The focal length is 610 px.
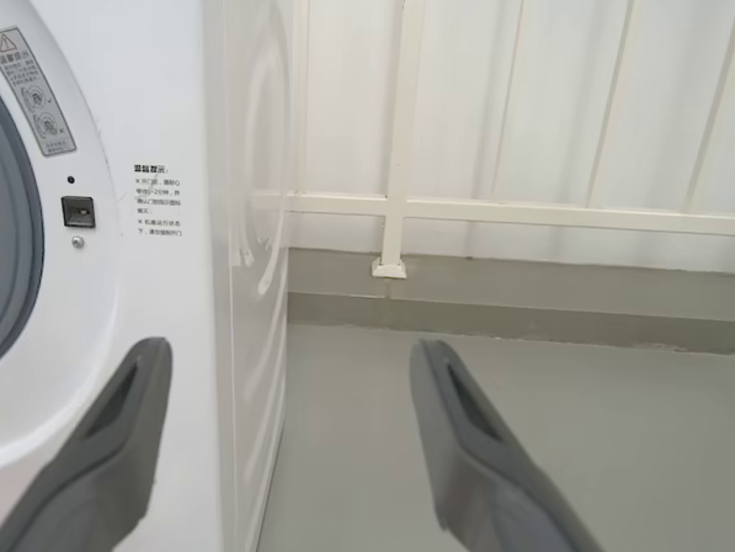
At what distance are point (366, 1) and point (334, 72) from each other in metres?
0.156

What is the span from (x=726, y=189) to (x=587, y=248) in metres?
0.309

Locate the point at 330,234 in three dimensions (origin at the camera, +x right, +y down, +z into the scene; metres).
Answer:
(-0.092, -0.101, 1.587)

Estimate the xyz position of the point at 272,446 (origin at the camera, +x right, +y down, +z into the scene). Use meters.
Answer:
(-0.131, 0.244, 0.842)

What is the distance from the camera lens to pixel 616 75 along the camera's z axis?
1386mm

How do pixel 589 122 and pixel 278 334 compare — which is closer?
pixel 278 334

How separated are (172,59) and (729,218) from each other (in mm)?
1420

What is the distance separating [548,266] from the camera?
1.626 meters

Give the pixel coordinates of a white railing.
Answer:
(592, 216)

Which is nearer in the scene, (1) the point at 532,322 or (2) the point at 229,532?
(2) the point at 229,532

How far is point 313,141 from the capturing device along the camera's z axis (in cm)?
145.0

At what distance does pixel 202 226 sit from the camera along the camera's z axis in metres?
0.401

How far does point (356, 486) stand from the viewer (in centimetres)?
89.0

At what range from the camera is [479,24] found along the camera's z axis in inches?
54.68

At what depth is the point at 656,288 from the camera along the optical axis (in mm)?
1521

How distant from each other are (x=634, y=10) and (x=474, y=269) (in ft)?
2.090

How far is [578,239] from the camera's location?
1605mm
